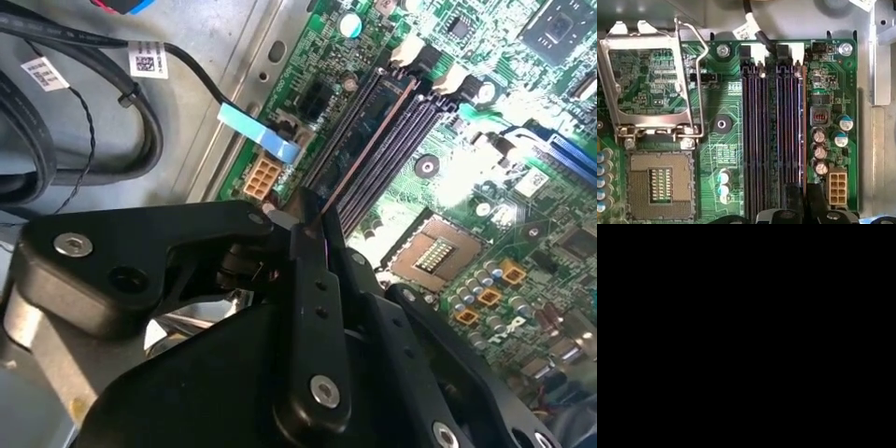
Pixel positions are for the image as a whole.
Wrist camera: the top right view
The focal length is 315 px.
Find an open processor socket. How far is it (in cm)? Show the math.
Location: (658, 183)
Opposite edges: (660, 154), (661, 219)
Apparent size = sqrt((661 - 660)**2 + (219 - 154)**2) = 65 px
True size ~ 4.0 cm
Distance = focal length * true size / apparent size = 315 * 4.0 / 65 = 19.4 cm
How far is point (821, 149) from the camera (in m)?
0.174
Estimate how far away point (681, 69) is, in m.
0.163
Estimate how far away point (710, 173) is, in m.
0.188
